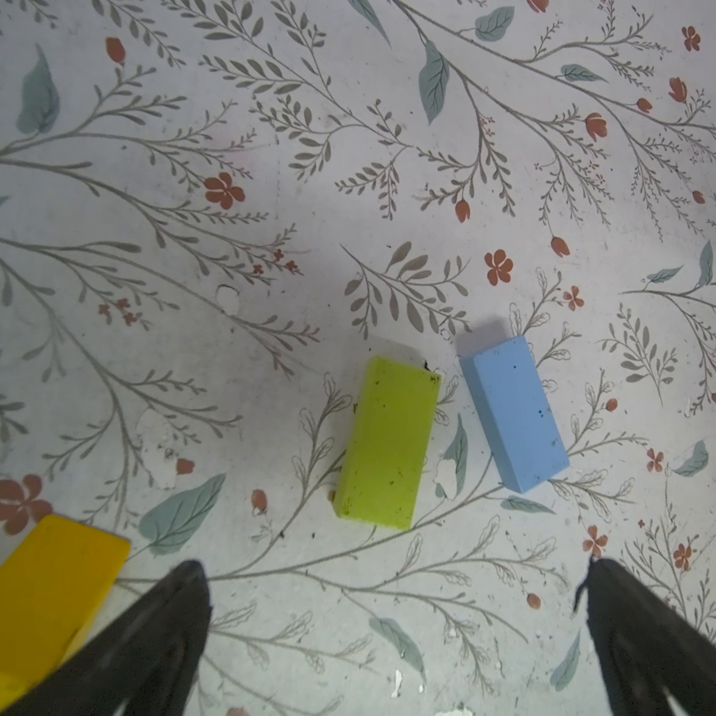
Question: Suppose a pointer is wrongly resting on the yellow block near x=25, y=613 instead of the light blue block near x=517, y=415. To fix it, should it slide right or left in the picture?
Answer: right

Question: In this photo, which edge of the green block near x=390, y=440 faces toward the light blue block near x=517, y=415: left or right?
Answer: right

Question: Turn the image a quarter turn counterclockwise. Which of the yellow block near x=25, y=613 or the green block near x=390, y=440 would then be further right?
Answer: the yellow block

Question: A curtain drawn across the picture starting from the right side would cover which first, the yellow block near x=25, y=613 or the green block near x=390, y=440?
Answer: the green block

